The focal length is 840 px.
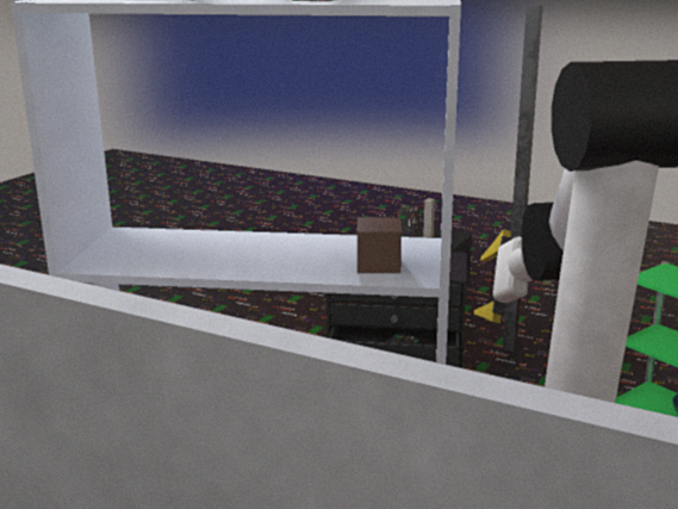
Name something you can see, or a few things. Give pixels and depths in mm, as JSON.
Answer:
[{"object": "block", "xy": [379, 246], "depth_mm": 992}]

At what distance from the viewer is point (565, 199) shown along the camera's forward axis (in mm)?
890

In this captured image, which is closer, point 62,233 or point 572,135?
point 572,135

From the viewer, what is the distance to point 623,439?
32.0 cm

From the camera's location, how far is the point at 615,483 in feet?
1.07

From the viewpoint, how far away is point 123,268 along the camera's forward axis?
102.5 cm

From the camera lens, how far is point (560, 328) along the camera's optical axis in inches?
33.26

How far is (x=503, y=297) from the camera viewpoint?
1.17 meters

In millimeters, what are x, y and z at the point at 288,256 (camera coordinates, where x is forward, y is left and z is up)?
(1060, 63, -3)

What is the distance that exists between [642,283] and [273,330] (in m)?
2.04

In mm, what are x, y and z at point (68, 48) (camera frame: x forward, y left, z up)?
(1022, 327, 249)

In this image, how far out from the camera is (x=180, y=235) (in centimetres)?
114.0

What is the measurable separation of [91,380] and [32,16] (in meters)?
0.61

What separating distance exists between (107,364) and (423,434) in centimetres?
18.0

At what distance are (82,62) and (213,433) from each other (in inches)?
30.10

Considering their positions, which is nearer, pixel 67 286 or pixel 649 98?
pixel 67 286

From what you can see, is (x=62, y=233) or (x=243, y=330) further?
(x=62, y=233)

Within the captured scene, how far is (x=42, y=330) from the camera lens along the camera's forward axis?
1.517 ft
